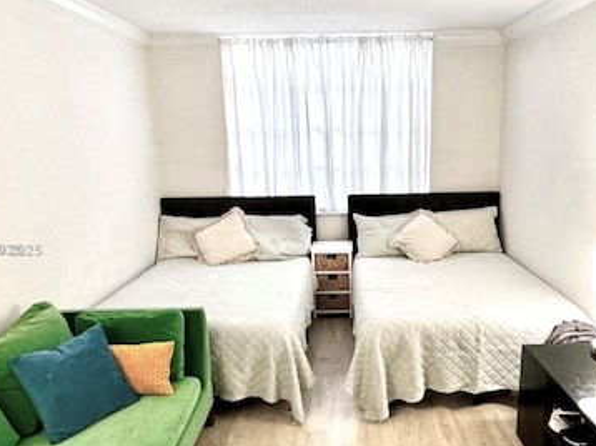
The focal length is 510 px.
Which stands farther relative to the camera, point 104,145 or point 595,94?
point 104,145

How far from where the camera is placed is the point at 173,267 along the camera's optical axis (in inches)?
166

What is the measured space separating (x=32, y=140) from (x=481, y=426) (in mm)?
2901

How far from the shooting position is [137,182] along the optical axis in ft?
14.0

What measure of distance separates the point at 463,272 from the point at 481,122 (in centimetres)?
154

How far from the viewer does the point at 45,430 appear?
2129 mm

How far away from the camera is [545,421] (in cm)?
220

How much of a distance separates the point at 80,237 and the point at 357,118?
2436mm

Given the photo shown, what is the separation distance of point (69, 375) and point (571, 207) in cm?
290

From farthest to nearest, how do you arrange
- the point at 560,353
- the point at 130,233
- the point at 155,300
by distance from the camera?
the point at 130,233 → the point at 155,300 → the point at 560,353

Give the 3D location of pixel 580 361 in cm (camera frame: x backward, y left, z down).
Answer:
(-225, -134, 66)

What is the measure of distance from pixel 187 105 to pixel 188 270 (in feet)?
5.01

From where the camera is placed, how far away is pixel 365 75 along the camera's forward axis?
4.45m

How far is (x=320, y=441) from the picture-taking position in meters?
2.71

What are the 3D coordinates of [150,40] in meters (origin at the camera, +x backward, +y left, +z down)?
(-4.57, 1.22, -1.53)

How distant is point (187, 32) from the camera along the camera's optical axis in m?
4.36

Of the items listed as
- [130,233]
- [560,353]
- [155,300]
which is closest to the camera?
[560,353]

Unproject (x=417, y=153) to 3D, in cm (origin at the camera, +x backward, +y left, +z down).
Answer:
(-452, -108, -62)

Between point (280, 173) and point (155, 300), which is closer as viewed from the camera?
point (155, 300)

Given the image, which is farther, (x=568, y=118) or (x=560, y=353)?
(x=568, y=118)

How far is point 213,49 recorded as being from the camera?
4.56m

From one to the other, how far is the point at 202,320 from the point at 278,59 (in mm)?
2651

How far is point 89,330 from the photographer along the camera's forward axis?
2.51 metres
